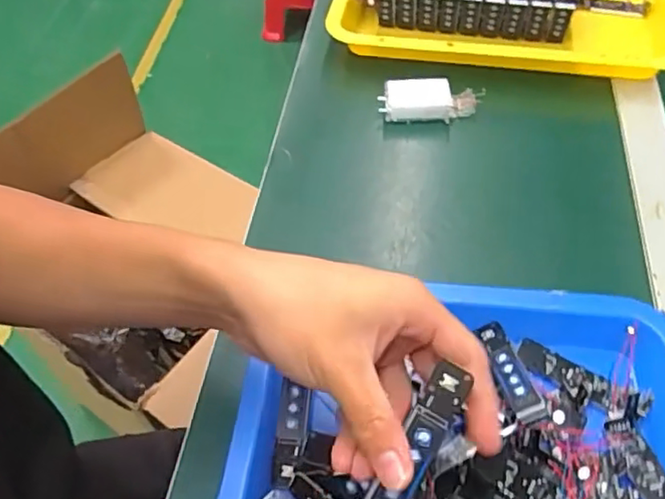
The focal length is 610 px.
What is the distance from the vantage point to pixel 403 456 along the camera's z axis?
255 millimetres

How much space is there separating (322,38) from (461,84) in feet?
0.473

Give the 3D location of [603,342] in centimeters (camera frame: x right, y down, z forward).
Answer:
(17.4, 6.0, 39.2)

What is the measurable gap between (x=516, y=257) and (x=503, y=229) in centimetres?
2.5

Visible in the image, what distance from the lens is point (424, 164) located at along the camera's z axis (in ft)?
1.685

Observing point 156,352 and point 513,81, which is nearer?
point 513,81

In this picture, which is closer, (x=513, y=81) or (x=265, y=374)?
(x=265, y=374)

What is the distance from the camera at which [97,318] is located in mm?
339

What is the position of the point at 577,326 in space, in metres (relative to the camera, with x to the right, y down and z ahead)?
(0.157, 0.049, 0.392)

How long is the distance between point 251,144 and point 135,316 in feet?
6.574

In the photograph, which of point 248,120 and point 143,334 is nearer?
point 143,334

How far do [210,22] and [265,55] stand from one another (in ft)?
0.955

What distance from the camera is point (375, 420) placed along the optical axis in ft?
0.843

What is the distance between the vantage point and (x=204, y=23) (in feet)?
7.171

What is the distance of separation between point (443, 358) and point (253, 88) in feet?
6.505

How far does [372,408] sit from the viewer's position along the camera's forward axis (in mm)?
258

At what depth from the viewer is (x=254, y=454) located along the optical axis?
1.149ft

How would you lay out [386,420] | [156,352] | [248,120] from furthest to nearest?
[248,120], [156,352], [386,420]

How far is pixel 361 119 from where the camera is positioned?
552mm

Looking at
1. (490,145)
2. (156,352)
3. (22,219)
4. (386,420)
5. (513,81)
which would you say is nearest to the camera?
(386,420)

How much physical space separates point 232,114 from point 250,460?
2002 millimetres

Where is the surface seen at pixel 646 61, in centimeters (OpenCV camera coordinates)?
(27.6, -16.5, 53.6)

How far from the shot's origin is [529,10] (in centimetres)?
56.7
